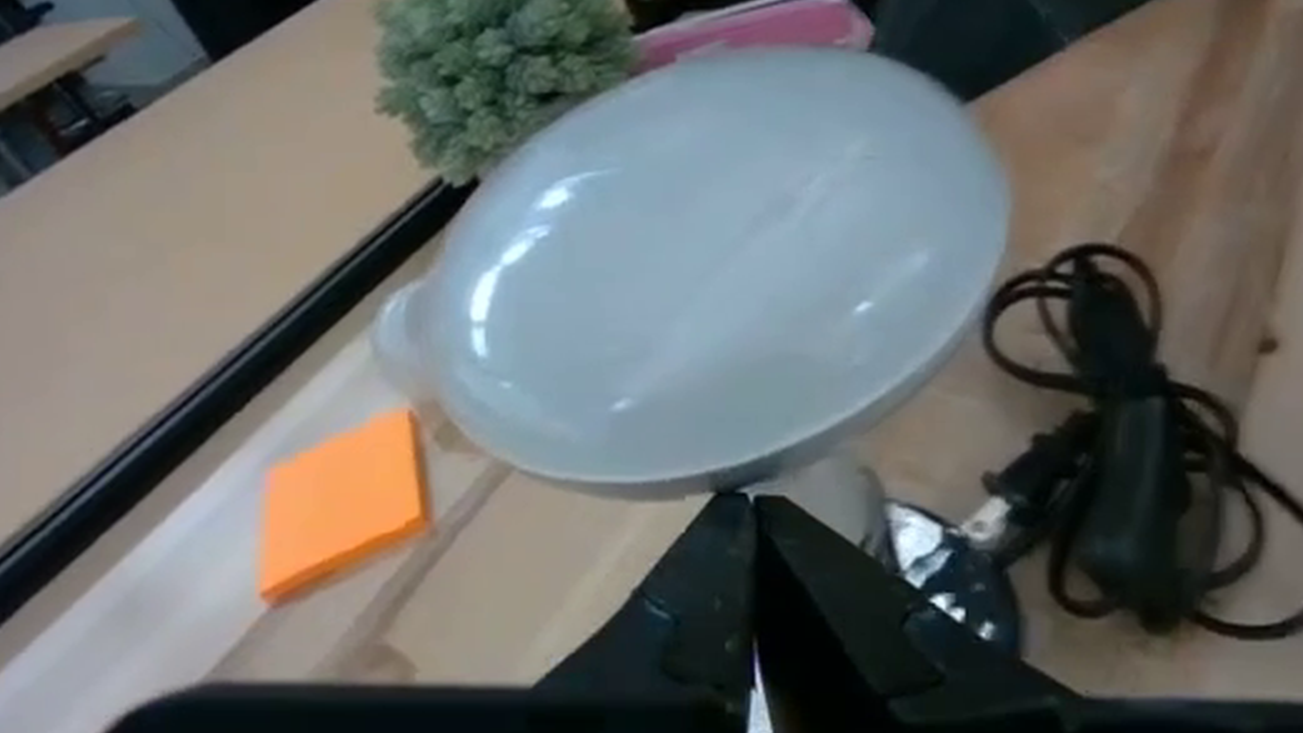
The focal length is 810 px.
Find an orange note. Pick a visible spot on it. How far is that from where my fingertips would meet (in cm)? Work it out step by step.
Where the fingertips would meet: at (727, 532), depth ≈ 11.0 cm
Orange note: at (348, 509), depth ≈ 35.0 cm
Forward = object depth - fingertip depth = 35.0 - 11.0 = 24.0 cm
Right of the fingertips ≈ -14.2 cm
Down from the fingertips ≈ 3.2 cm
Total distance = √(forward² + right² + down²) = √(24.0² + (-14.2)² + 3.2²) = 28.1 cm
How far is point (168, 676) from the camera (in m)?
0.323
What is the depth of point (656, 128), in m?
0.136
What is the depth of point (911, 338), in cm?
10.5
